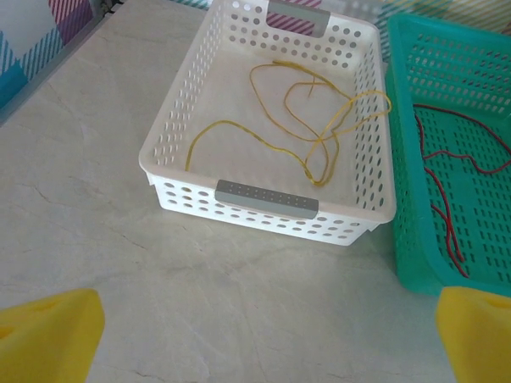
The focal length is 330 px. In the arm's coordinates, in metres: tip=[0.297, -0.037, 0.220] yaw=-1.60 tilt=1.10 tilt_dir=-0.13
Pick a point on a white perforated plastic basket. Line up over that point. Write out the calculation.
White perforated plastic basket: at (174, 138)
Going straight down, the gripper lands at: (218, 381)
Gap right in the picture ~ -0.063 m
Gap up in the picture ~ 0.203 m
Picture right, in the arm's axes = (cos(yaw), sin(yaw)) = (cos(-1.60), sin(-1.60)) = (-0.029, -1.000)
Picture up, in the arm's axes = (-sin(yaw), cos(yaw)) = (1.000, -0.029)
Move = gap right * picture right + gap up * picture up = -0.063 * (-0.029, -1.000) + 0.203 * (1.000, -0.029) = (0.205, 0.057) m
Goal = tip + move = (0.297, -0.037) + (0.205, 0.057) = (0.502, 0.020) m
Distance to move = sqrt(0.205**2 + 0.057**2) = 0.213 m
Lined up before moving (within 0.02 m)? 0.213 >= 0.02, so no
